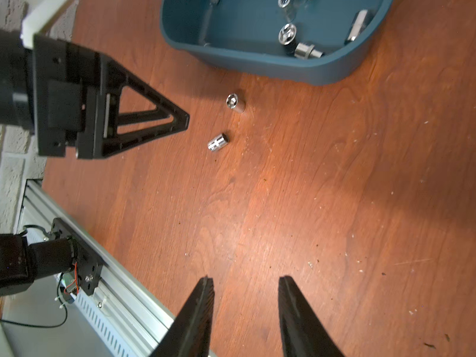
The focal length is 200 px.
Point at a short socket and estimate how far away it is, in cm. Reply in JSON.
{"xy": [235, 104], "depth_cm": 24.0}
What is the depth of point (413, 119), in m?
0.176
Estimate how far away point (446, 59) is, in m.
0.168
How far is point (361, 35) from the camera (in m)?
0.141
